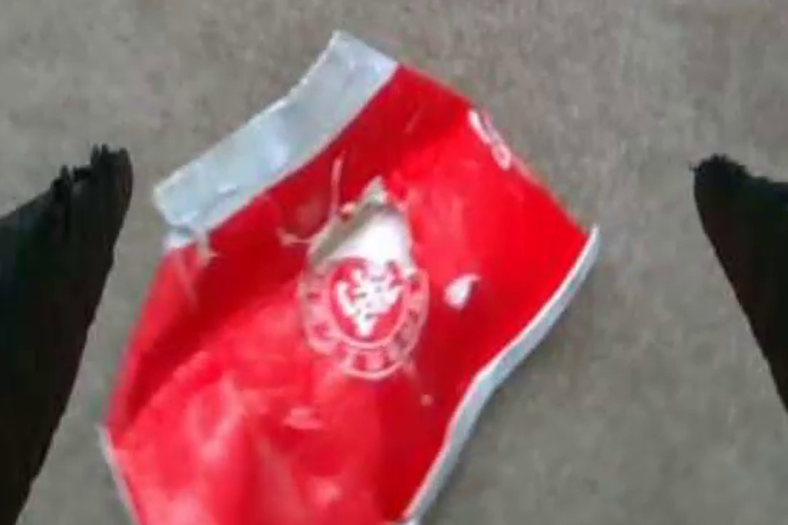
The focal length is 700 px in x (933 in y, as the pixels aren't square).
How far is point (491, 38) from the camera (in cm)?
30.7
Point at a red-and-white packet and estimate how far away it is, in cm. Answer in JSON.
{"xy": [368, 264], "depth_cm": 21.0}
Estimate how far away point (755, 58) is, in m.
0.298
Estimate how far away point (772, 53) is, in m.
0.299
